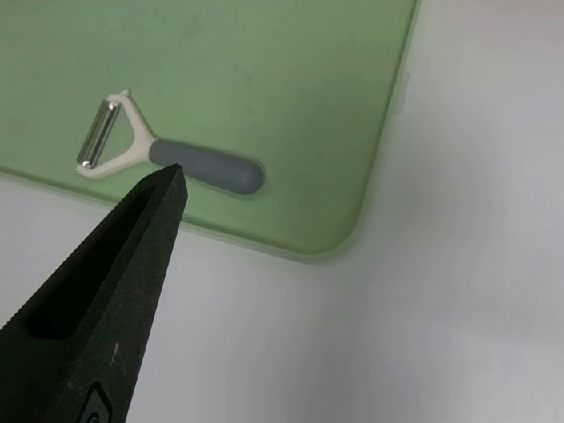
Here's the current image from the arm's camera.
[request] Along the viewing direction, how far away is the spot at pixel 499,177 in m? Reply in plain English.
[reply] Maybe 0.317 m.
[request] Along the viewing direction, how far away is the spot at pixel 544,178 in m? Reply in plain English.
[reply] Maybe 0.309 m.
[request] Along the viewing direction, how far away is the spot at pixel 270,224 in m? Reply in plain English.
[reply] Maybe 0.355 m.
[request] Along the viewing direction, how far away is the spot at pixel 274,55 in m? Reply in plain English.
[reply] Maybe 0.378 m.
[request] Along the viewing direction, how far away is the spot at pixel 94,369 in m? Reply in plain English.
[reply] Maybe 0.078 m.
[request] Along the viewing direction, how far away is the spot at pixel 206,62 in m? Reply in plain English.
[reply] Maybe 0.393 m.
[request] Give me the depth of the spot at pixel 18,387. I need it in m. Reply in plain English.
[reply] Depth: 0.070 m.
